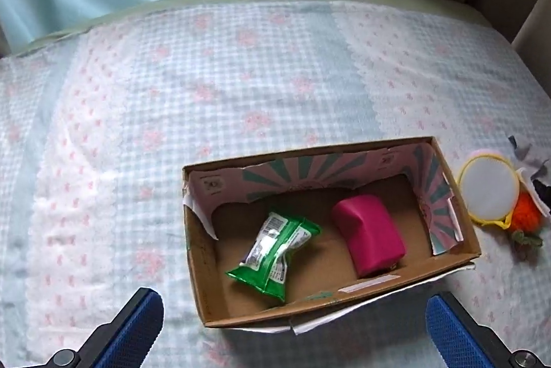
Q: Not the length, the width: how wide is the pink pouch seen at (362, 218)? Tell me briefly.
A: It measures about 6 cm.
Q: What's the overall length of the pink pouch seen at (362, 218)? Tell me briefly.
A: around 10 cm
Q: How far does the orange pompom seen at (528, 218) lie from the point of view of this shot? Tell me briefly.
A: Maybe 39 cm.
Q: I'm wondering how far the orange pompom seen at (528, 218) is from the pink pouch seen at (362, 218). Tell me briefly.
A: About 28 cm.
